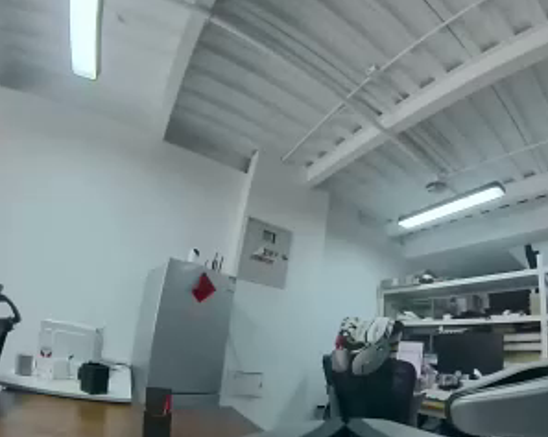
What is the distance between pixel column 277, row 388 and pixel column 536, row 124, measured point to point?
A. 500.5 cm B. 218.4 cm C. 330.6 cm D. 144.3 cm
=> C. 330.6 cm
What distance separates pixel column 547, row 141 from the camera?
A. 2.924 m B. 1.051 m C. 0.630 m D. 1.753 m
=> D. 1.753 m
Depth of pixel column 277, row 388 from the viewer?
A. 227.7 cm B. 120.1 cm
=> A. 227.7 cm
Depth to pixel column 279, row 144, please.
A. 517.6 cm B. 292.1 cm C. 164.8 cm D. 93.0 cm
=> B. 292.1 cm
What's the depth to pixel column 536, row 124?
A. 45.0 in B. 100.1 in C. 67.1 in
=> C. 67.1 in
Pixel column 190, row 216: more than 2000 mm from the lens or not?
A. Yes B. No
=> A. Yes
